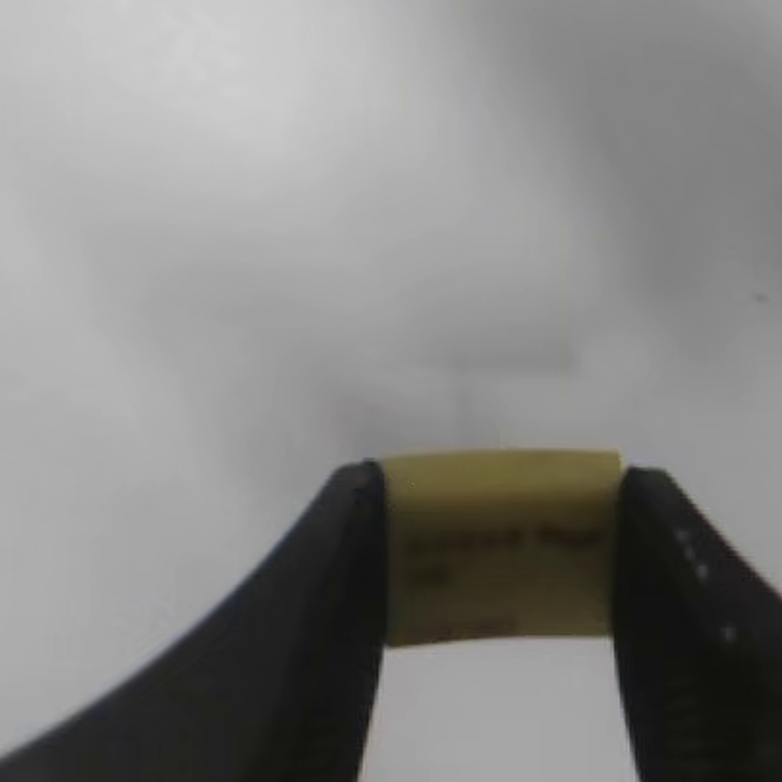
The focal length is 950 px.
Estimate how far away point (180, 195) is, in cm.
15.2
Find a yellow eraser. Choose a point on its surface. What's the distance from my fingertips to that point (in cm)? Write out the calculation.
Where the fingertips would meet: at (500, 566), depth ≈ 12.0 cm
Yellow eraser: at (502, 535), depth ≈ 11.7 cm
Forward = object depth − fingertip depth = 11.7 − 12.0 = -0.3 cm
Right of the fingertips ≈ 0.0 cm
Down from the fingertips ≈ -0.5 cm
Straight-line distance = √(forward² + right² + down²) = √((-0.3)² + 0.0² + (-0.5)²) = 0.6 cm
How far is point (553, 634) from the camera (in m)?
0.12
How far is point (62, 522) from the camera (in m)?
0.17
